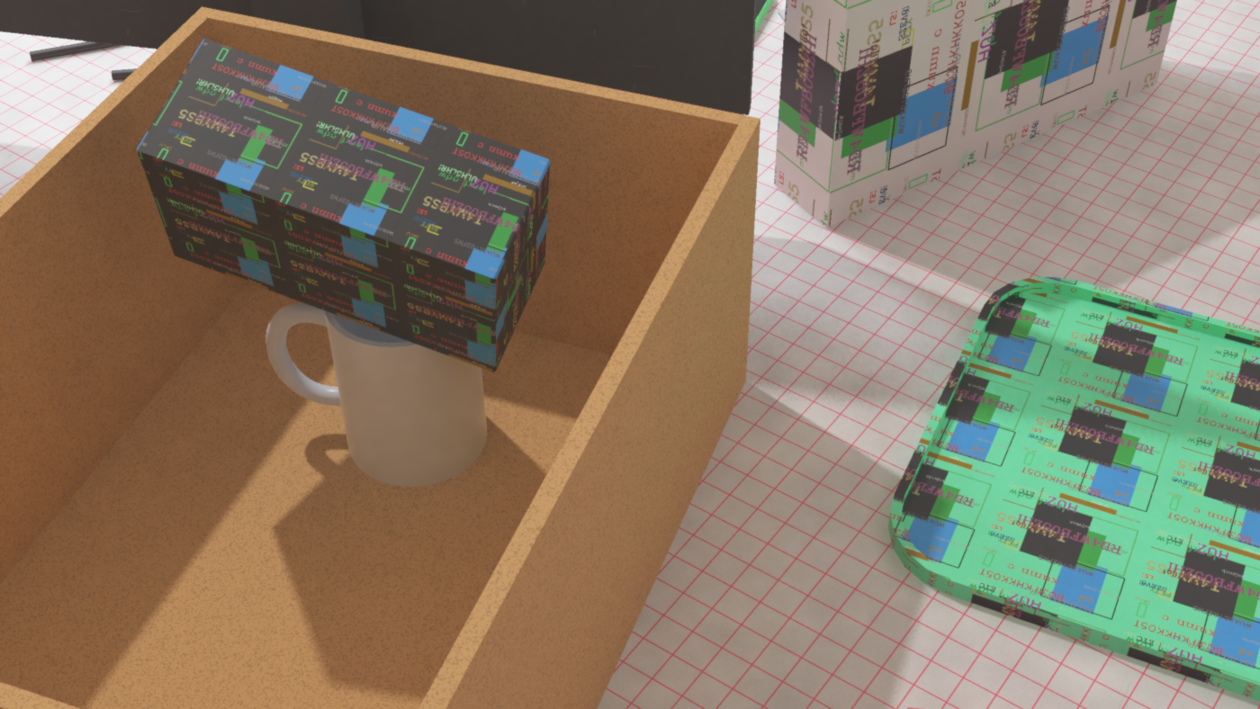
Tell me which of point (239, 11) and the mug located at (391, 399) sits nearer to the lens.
The mug located at (391, 399)

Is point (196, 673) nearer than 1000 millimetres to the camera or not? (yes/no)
Yes

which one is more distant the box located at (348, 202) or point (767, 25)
Point (767, 25)

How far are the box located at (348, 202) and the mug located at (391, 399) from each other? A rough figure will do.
128 millimetres

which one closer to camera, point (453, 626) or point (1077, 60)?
Point (453, 626)

